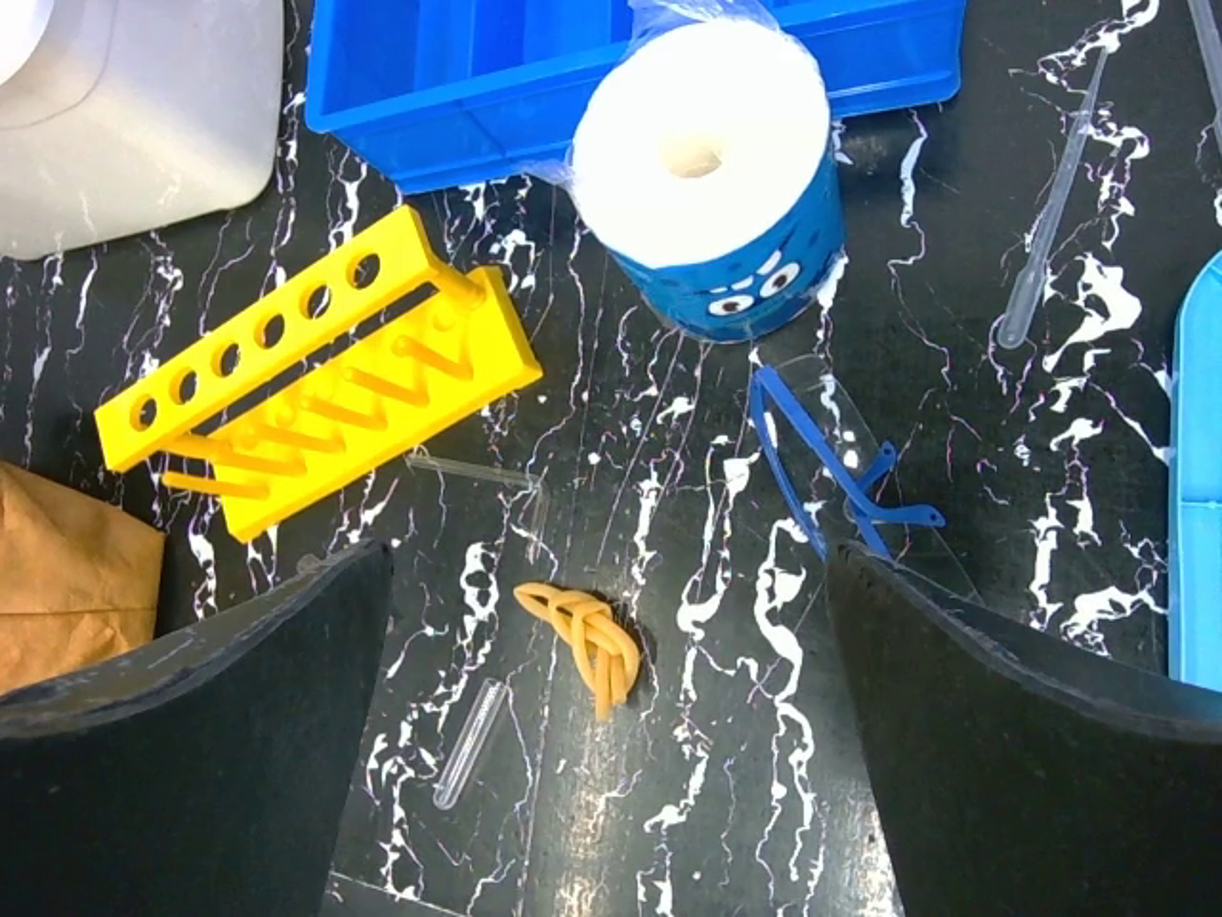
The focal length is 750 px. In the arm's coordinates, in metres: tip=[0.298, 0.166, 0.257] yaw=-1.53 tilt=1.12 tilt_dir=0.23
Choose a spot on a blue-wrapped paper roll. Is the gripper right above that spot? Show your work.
Blue-wrapped paper roll: pixel (701, 180)
Going straight down, the gripper lands at: (794, 602)
Offset right in the picture ≈ -0.010 m
Offset up in the picture ≈ 0.166 m
Picture right, in the arm's axes = (cos(yaw), sin(yaw)) = (cos(-1.53), sin(-1.53)) = (0.041, -0.999)
Picture up, in the arm's axes = (-sin(yaw), cos(yaw)) = (0.999, 0.041)
Move = offset right × picture right + offset up × picture up = -0.010 × (0.041, -0.999) + 0.166 × (0.999, 0.041) = (0.165, 0.017) m
Goal = tip + move = (0.298, 0.166) + (0.165, 0.017) = (0.463, 0.183) m
Length of the move = √(0.165² + 0.017²) = 0.166 m
Lined up (within 0.02 m)? 0.166 ≥ 0.02, so no
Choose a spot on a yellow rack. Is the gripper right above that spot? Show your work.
Yellow rack: pixel (451, 354)
Going straight down, the gripper lands at: (794, 602)
Offset right in the picture ≈ -0.187 m
Offset up in the picture ≈ 0.148 m
Picture right, in the arm's axes = (cos(yaw), sin(yaw)) = (cos(-1.53), sin(-1.53)) = (0.041, -0.999)
Picture up, in the arm's axes = (-sin(yaw), cos(yaw)) = (0.999, 0.041)
Move = offset right × picture right + offset up × picture up = -0.187 × (0.041, -0.999) + 0.148 × (0.999, 0.041) = (0.140, 0.193) m
Goal = tip + move = (0.298, 0.166) + (0.140, 0.193) = (0.438, 0.359) m
Length of the move = √(0.140² + 0.193²) = 0.238 m
Lined up (within 0.02 m)? 0.238 ≥ 0.02, so no
